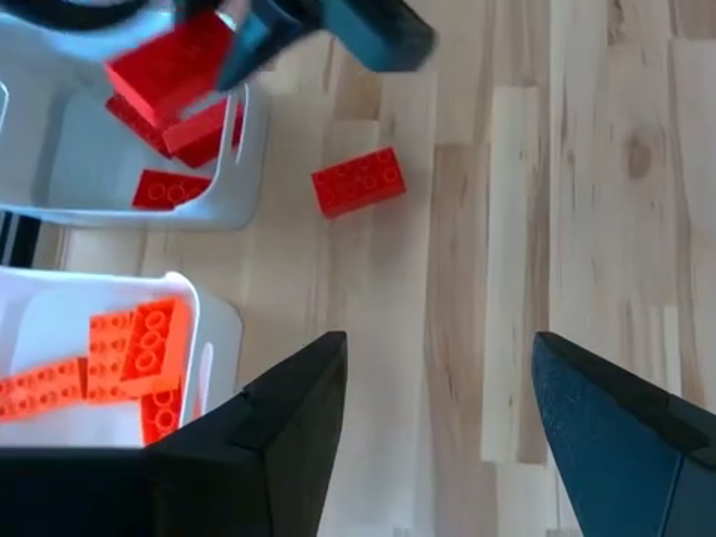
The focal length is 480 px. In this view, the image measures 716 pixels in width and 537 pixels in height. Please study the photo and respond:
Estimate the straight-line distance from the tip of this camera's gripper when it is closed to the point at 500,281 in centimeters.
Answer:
24.4

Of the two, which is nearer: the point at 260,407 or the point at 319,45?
the point at 260,407

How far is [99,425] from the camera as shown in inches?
14.40

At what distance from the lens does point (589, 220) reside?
333mm

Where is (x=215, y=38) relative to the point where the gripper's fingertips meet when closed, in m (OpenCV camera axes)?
(-0.090, -0.133, 0.136)

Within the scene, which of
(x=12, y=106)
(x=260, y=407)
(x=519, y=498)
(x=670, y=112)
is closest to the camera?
(x=260, y=407)

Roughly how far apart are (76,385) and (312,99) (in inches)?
10.73

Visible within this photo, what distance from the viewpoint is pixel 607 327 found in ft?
1.040

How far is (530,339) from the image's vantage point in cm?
32.5

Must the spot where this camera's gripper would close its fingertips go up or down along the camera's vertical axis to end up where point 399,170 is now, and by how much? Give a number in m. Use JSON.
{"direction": "up", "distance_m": 0.090}

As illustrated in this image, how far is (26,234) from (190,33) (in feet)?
0.829

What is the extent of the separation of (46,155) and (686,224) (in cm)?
49.4

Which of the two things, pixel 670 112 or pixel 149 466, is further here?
pixel 670 112

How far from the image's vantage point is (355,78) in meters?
0.389

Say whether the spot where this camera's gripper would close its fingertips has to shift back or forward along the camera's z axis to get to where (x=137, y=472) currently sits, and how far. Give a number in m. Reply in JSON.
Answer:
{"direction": "back", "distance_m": 0.071}

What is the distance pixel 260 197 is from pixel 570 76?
0.842 ft

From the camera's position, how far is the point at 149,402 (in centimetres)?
33.9

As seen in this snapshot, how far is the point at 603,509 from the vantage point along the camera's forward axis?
7.5 centimetres

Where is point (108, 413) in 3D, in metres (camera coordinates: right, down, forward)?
(-0.180, 0.106, 0.367)

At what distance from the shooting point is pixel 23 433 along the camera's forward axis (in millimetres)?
373

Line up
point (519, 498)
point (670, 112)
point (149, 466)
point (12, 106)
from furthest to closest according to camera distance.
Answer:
1. point (12, 106)
2. point (670, 112)
3. point (519, 498)
4. point (149, 466)

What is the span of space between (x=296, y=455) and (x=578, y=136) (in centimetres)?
35.0

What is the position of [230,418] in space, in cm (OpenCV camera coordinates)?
(-1.7, 2.1, 6.8)

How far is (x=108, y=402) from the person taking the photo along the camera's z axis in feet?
1.138

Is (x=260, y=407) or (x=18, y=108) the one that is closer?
(x=260, y=407)

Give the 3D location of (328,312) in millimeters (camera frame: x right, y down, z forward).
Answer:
(-20, 32, 356)

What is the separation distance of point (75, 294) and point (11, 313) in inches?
1.84
